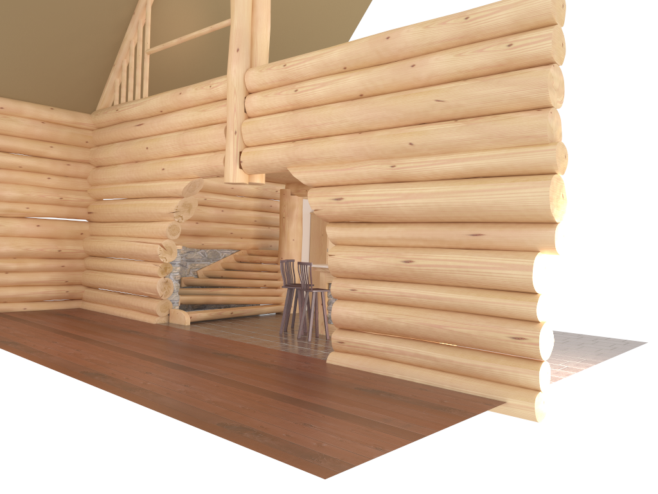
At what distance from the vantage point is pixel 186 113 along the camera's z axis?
415 inches

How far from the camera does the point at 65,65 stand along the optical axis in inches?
468

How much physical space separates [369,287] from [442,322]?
1.17 meters

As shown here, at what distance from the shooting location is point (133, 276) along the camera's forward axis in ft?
38.0

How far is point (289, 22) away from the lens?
14326 mm

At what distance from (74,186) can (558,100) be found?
10466mm

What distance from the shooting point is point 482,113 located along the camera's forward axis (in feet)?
21.8

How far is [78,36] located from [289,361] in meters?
8.35

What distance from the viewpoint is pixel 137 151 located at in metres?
11.5

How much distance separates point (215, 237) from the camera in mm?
13453

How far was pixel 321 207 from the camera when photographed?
8042mm

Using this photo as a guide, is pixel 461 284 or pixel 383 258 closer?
pixel 461 284

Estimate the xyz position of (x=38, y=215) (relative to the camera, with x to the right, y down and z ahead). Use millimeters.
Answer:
(-6245, -683, 12240)

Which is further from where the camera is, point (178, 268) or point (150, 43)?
point (150, 43)

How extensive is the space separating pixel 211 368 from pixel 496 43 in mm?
5195

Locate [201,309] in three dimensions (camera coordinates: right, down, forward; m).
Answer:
(-2.98, 1.46, 13.30)

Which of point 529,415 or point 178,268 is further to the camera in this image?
point 178,268

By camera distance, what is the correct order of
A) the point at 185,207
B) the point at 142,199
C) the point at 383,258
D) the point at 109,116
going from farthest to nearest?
the point at 109,116
the point at 142,199
the point at 185,207
the point at 383,258

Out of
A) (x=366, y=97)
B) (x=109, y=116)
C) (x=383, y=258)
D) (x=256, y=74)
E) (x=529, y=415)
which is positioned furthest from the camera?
(x=109, y=116)

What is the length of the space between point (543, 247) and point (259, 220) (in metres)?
9.19

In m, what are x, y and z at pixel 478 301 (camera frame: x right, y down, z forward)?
(1.70, 0.62, 6.47)

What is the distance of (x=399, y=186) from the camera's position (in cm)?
727

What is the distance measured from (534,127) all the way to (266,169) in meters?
4.36
